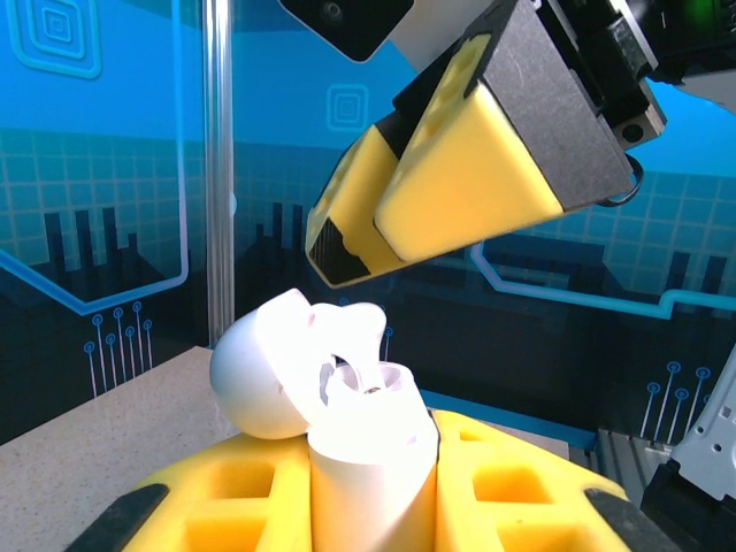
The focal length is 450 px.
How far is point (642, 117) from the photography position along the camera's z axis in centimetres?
13.6

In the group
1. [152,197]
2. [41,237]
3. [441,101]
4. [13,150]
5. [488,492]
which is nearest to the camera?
[488,492]

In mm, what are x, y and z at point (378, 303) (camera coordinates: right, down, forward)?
(20, 50, 814)

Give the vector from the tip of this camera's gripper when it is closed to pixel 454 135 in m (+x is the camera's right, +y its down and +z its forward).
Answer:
(0.018, -0.065, 0.006)

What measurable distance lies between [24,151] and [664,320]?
2.952ft

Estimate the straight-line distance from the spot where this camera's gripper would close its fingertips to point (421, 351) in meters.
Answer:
0.724

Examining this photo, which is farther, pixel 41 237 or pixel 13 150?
pixel 41 237

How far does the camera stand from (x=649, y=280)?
2.124ft

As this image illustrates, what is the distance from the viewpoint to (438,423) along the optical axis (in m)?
0.086

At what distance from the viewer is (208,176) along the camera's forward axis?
849 mm

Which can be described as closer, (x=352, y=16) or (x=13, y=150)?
(x=352, y=16)

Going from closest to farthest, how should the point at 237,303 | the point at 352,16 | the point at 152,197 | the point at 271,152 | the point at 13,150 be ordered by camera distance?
the point at 352,16
the point at 13,150
the point at 152,197
the point at 271,152
the point at 237,303

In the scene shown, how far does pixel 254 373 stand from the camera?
7.2cm

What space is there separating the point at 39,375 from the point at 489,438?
2.382ft

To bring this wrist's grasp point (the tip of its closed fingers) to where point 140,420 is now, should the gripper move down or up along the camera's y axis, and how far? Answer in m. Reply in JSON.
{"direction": "down", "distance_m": 0.179}

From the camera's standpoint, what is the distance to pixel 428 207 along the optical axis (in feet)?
0.344

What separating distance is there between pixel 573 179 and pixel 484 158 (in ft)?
0.079

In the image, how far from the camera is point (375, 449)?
7.5 cm

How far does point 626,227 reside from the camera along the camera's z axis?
64.3 centimetres

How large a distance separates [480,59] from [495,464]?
3.48 inches

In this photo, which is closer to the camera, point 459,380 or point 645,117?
point 645,117

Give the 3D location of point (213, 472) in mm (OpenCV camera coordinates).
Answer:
(-24, 31, 70)

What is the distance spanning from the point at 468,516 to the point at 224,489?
0.126ft

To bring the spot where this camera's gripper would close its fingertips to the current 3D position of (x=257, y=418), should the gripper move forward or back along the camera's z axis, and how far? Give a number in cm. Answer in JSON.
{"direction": "back", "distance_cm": 1.8}

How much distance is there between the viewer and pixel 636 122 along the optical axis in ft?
0.453

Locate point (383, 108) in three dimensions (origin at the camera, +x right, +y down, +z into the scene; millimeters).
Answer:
(26, -273, 731)

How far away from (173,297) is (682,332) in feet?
2.758
